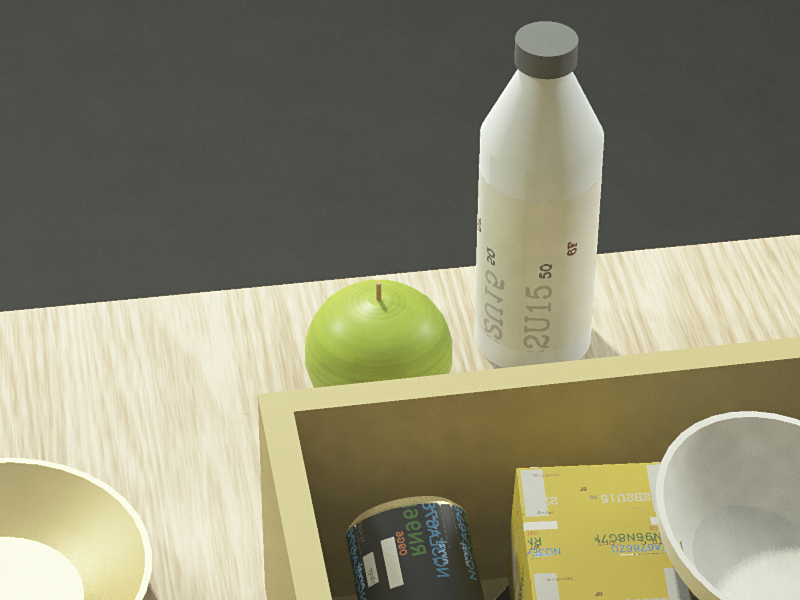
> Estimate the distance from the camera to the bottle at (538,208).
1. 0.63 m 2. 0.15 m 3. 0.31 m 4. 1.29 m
4
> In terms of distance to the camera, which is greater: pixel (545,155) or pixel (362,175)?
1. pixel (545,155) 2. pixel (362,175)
2
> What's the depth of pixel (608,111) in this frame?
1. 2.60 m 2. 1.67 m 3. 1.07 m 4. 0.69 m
1
